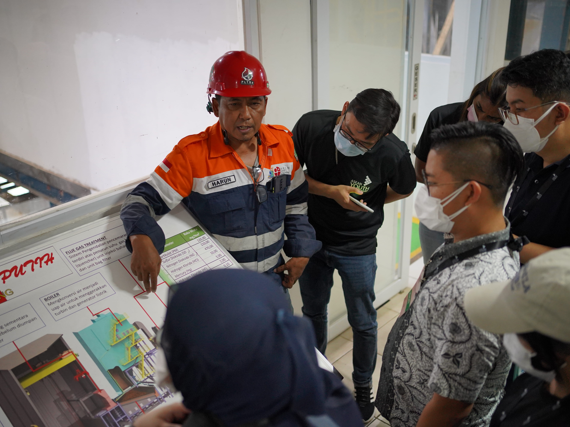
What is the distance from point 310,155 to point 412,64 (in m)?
1.28

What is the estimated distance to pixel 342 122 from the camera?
197 cm

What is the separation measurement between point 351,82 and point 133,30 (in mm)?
1259

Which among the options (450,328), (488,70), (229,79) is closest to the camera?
(450,328)

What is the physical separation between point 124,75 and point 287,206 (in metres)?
0.93

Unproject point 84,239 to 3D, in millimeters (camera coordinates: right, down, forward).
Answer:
(-716, 93, 1496)

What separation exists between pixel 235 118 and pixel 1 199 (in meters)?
0.89

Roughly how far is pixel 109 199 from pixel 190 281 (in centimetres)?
112

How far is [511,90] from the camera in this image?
1654 millimetres

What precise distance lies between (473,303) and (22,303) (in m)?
1.27

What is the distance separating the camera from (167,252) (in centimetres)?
159

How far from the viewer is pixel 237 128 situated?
5.47ft

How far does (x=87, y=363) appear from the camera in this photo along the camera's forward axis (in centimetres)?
123

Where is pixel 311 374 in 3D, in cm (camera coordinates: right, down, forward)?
(4, 26, 68)

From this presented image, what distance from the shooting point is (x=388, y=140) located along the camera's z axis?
82.0 inches

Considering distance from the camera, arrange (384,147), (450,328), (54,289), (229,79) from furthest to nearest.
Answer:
(384,147) → (229,79) → (54,289) → (450,328)

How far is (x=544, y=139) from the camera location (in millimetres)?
1595

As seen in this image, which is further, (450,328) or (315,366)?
(450,328)

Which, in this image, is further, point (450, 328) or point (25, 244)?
point (25, 244)

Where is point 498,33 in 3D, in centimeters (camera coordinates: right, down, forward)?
(183, -154, 362)

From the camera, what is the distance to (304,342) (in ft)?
2.29

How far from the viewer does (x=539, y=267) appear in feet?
2.53

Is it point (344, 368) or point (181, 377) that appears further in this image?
point (344, 368)
